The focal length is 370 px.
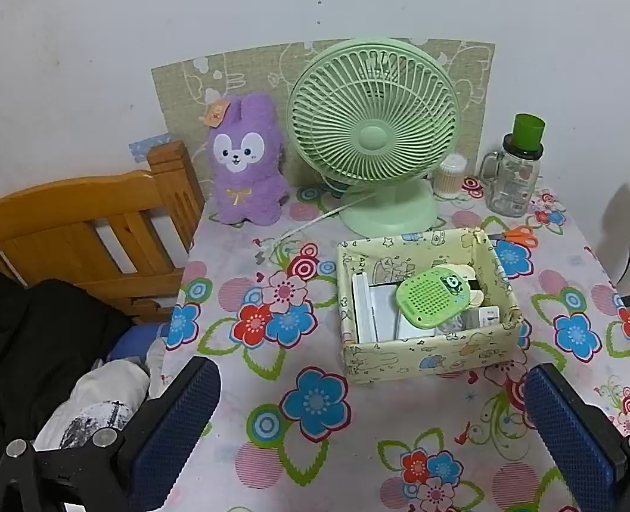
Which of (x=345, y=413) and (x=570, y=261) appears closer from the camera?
(x=345, y=413)

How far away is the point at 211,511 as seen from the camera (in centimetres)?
33.0

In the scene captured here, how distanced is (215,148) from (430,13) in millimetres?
421

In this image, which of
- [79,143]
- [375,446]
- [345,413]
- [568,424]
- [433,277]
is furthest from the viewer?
[79,143]

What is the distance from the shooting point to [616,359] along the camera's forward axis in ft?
1.216

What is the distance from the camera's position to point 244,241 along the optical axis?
2.061ft

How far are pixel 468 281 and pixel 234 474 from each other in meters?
0.383

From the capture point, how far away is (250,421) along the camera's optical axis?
40.7 centimetres

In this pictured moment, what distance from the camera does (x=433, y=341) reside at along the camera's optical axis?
34.8 cm

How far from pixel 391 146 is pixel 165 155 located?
0.410 metres

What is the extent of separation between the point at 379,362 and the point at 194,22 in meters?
0.569

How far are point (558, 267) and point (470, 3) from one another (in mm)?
466

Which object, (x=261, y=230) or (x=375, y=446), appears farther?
(x=261, y=230)

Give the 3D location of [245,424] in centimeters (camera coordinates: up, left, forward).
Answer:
(-20.1, 9.0, 40.5)

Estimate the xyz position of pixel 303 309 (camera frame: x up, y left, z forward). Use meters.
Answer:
(-0.076, 0.018, 0.515)

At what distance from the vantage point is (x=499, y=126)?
0.619 m

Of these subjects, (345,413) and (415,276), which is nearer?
(345,413)

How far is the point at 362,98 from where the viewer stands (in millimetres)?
375

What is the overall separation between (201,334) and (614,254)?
1195 mm

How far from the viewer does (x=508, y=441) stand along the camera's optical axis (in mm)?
340

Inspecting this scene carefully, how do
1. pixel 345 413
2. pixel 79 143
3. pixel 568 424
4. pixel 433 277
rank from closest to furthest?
pixel 568 424 < pixel 345 413 < pixel 433 277 < pixel 79 143

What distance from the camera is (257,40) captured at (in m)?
0.515

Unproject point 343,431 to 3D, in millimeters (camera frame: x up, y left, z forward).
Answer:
(-201, -27, 386)
